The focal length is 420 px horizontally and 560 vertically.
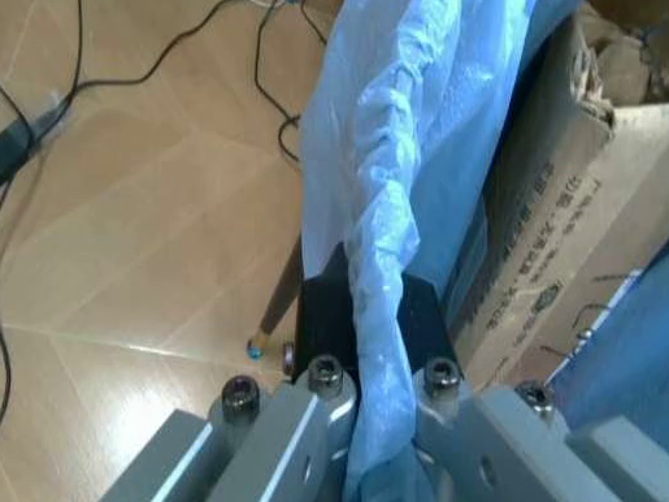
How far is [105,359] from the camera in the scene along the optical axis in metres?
0.77

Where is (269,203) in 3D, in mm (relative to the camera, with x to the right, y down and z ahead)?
(-148, -80, 971)

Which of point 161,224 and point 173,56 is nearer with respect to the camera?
point 161,224

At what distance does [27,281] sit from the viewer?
76.7 cm

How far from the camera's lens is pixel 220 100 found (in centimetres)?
101.6

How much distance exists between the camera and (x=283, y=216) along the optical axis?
97.2cm

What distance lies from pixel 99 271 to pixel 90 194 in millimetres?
131

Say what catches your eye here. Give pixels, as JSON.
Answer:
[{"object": "bag", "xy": [399, 200]}]

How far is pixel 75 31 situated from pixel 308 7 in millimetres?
590

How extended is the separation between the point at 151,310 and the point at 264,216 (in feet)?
0.93

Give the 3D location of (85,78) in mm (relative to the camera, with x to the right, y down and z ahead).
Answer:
(-554, -287, 929)

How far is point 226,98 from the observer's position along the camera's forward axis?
1.03 metres

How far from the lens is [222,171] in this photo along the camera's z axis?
961 millimetres

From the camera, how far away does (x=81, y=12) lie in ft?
3.21

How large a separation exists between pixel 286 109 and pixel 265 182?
173 millimetres

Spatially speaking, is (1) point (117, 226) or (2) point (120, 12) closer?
(1) point (117, 226)

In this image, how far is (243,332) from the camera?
0.86 m

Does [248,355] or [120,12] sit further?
[120,12]
